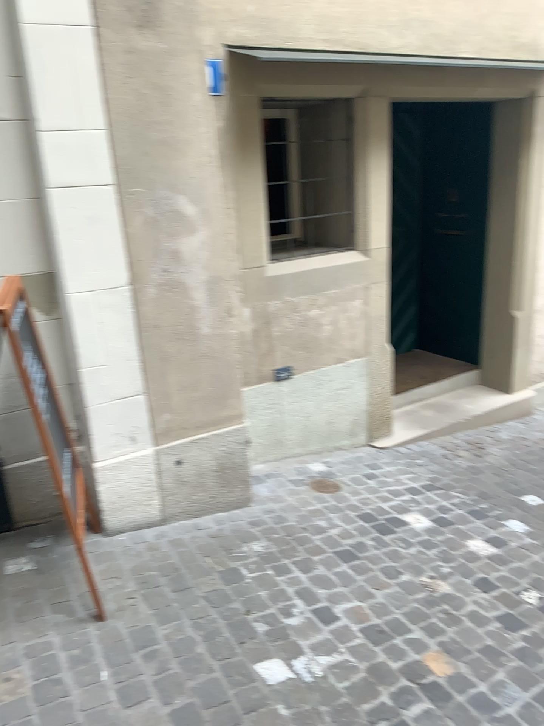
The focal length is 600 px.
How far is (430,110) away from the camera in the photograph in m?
4.59

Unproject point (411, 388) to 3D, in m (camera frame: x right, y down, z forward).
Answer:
(1.07, 0.26, 4.60)

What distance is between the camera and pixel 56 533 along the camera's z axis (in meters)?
2.68

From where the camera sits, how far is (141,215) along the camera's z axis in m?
2.50

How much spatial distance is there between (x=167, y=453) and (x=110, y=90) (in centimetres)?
155

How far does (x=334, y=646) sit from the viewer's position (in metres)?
2.13

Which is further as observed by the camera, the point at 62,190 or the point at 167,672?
the point at 62,190

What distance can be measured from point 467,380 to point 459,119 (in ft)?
6.44

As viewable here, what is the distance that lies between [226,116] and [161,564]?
84.7 inches

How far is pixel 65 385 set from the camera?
2592 mm

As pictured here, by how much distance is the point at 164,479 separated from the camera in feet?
9.19

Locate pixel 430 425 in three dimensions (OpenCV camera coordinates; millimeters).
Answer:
(1137, 500, 4285)

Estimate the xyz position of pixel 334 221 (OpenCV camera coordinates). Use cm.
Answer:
(39, -81, 366)

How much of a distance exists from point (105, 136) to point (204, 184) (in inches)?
23.3

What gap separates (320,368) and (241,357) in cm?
59

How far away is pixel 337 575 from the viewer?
2523 mm

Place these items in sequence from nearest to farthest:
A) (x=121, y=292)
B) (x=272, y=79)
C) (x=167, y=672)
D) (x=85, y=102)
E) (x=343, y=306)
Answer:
1. (x=167, y=672)
2. (x=85, y=102)
3. (x=121, y=292)
4. (x=272, y=79)
5. (x=343, y=306)

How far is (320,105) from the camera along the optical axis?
11.6 feet

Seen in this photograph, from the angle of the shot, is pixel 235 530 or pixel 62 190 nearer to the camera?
pixel 62 190

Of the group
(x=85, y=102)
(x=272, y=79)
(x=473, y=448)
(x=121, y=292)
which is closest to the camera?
(x=85, y=102)

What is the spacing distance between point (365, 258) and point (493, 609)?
6.83 feet

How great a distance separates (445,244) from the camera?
4.80 m

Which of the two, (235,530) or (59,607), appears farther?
(235,530)
